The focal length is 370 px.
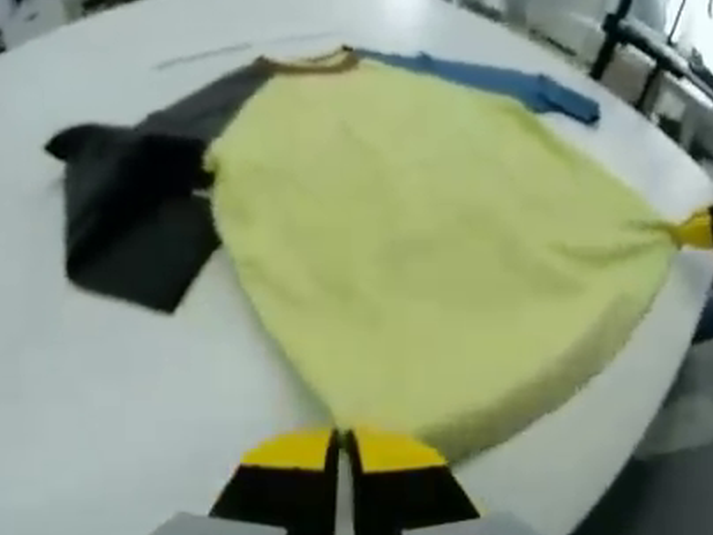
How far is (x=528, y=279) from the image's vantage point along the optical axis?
20.9 centimetres

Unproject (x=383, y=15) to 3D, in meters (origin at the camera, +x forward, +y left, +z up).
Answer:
(0.587, -0.056, 0.471)

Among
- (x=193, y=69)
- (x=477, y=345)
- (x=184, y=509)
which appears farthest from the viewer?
(x=193, y=69)

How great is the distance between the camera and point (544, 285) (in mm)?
208

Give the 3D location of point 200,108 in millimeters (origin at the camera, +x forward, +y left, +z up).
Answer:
(304, 143, 148)

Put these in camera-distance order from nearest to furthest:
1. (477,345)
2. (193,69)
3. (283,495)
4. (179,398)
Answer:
(283,495), (179,398), (477,345), (193,69)

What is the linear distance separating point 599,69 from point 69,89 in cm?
112.0

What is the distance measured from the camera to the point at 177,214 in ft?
0.724

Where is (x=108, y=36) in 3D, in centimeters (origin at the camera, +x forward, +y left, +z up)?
(47.6, 44.6, 42.6)

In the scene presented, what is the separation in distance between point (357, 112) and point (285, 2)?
1.635ft

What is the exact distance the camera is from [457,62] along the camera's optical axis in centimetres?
45.3

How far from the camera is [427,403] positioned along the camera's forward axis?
0.151 metres

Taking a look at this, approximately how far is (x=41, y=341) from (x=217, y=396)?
115 millimetres

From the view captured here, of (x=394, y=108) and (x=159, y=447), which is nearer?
(x=159, y=447)

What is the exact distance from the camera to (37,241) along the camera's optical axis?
194mm

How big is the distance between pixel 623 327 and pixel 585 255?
2.32 inches

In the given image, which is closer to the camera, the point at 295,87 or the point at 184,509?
the point at 184,509

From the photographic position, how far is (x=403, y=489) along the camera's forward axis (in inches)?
3.00

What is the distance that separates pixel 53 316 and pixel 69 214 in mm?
73

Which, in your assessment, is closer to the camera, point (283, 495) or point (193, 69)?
point (283, 495)

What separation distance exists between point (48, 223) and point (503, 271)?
31.3cm

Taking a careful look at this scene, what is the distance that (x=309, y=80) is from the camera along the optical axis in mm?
350

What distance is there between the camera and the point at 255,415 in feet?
0.506
